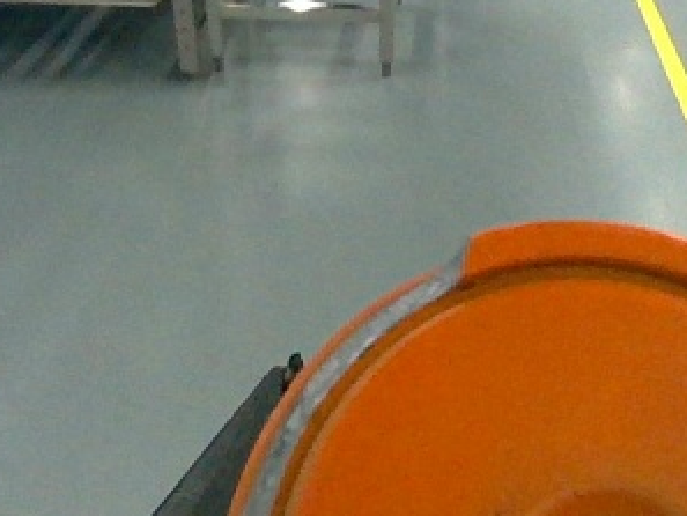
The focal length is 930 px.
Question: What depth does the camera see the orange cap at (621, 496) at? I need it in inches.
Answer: 2.9

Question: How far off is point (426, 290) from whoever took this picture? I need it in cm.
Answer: 7.7

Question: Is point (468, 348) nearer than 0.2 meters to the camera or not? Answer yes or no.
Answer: yes

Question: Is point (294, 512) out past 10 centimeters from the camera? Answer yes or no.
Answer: no

